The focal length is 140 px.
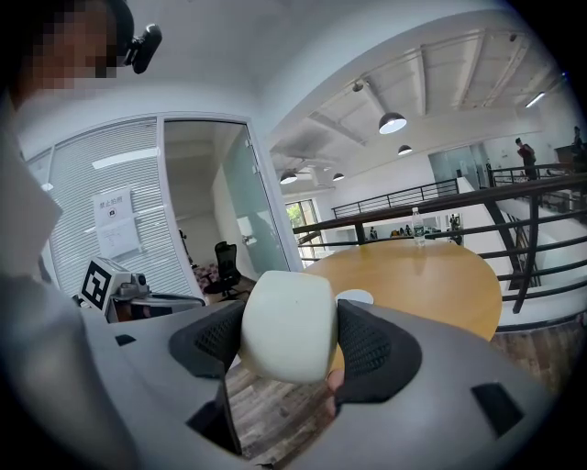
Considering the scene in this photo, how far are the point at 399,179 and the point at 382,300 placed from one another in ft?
25.206

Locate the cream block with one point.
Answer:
[285, 320]

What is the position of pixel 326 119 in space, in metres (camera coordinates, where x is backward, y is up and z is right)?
(-3.637, 3.556, 1.084)

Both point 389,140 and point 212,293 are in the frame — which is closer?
point 212,293

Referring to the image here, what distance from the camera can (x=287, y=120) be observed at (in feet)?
4.307

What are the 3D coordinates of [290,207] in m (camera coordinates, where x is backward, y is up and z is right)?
(-6.920, 1.226, -0.093)

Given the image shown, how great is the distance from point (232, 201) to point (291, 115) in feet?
5.216

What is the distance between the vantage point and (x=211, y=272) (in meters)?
2.307

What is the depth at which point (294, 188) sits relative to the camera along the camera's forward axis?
635.6cm

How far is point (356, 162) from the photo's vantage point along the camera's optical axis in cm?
685.2

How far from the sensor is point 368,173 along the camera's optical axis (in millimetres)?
6675

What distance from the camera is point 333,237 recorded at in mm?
7610

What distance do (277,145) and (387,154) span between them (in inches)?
215.31

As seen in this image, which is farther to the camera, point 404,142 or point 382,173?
point 382,173

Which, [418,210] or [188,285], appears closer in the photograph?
[418,210]

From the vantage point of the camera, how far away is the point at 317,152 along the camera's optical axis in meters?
5.781

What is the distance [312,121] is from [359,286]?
4342 millimetres

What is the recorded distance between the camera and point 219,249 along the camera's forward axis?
2.438 meters
